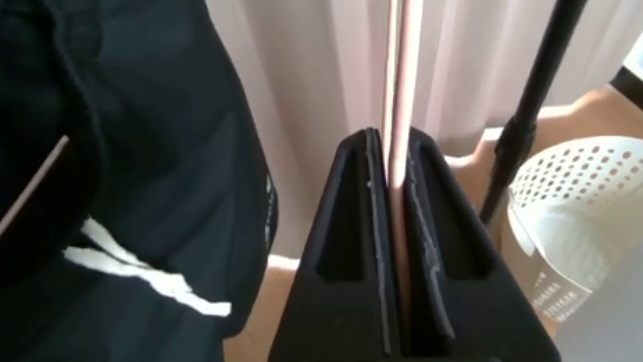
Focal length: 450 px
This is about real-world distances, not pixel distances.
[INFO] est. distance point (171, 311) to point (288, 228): 0.900 m.
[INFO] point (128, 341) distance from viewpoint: 0.329 m.
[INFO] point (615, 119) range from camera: 1.326 m.
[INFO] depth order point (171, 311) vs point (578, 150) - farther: Point (578, 150).
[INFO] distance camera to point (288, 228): 1.258 m.
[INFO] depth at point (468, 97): 1.155 m.
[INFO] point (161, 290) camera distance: 0.342 m.
